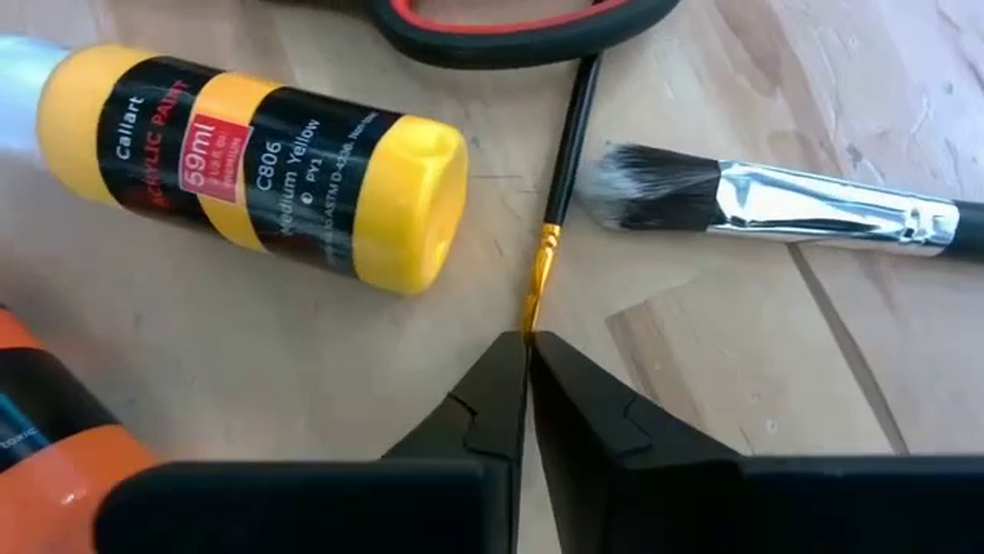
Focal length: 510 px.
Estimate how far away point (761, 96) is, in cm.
11.3
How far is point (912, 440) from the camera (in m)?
0.10
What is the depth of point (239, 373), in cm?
11.4
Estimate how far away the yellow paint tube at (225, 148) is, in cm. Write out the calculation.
True size ≈ 3.0 cm
Edges: (206, 230), (243, 74)
Apparent size = √((243 − 206)² + (230 − 74)²) = 160 px
Depth = focal length × true size ÷ apparent size = 510 × 3.0 ÷ 160 = 9.6 cm
